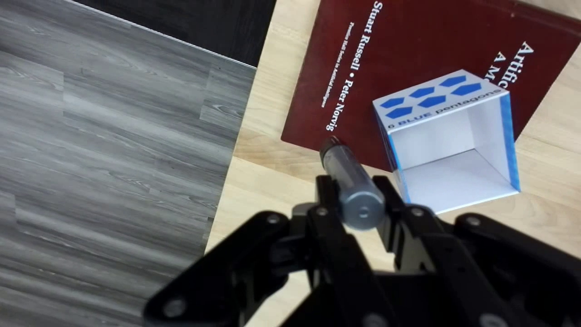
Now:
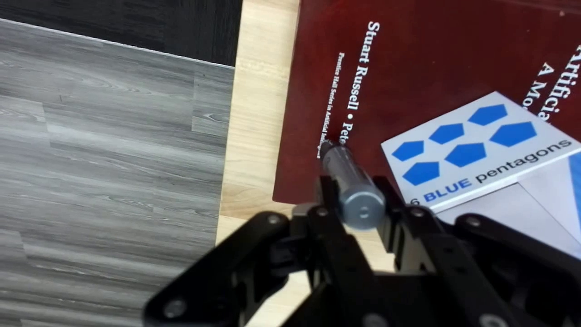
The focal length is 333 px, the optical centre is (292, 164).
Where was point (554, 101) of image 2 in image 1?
[505, 83]
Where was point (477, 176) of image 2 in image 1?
[436, 110]
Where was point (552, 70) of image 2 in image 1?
[504, 58]
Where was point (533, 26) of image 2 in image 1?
[492, 22]
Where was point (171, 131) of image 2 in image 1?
[180, 117]
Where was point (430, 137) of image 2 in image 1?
[410, 95]
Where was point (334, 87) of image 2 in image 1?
[342, 49]
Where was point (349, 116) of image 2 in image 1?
[351, 75]
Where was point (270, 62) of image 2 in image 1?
[295, 29]
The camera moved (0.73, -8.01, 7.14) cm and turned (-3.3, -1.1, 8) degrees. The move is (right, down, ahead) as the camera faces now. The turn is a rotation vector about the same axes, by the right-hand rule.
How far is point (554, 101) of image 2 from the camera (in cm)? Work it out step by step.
Match in image 1: (505, 83)
Lens distortion: small
Without the rotation = (505, 83) rotated by (3.3, 1.1, -8) degrees = (503, 31)
Parallax in y = 31 - 101 = -70 px
Pixels from centre = 31 - 164 = -133 px
Depth = (focal length * move down - pixels from centre * move ahead) / parallax = (333 * (-8.01) - (-133) * 7.14) / (-70) = (-2667.33 - (-949.62)) / (-70) = -1717.71 / (-70) = 24.5 cm
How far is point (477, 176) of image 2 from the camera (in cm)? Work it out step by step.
Match in image 1: (436, 110)
Lens distortion: small
Without the rotation = (436, 110) rotated by (3.3, 1.1, -8) degrees = (435, 69)
Parallax in y = 69 - 176 = -107 px
Pixels from centre = 69 - 164 = -95 px
Depth = (focal length * move down - pixels from centre * move ahead) / parallax = (333 * (-8.01) - (-95) * 7.14) / (-107) = (-2667.33 - (-678.3)) / (-107) = -1989.03 / (-107) = 18.6 cm
